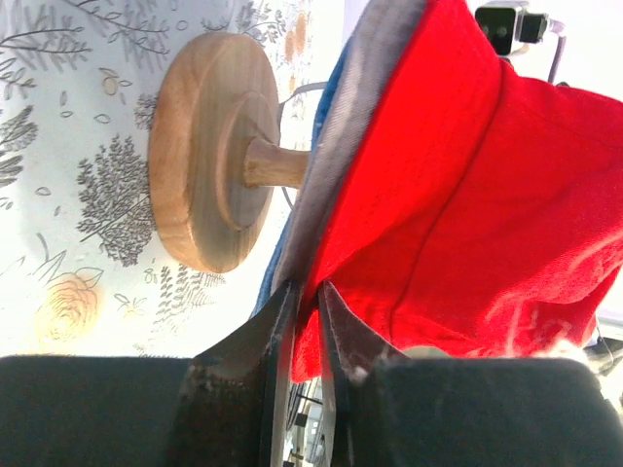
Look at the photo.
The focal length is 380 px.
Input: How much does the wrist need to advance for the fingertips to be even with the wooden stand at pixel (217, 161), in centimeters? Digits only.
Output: 9.0
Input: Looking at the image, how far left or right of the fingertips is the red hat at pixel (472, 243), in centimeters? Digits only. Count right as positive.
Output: 7.6
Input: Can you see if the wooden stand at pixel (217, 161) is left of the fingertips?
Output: Yes.
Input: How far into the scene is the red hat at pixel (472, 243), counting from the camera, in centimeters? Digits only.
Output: 17.2
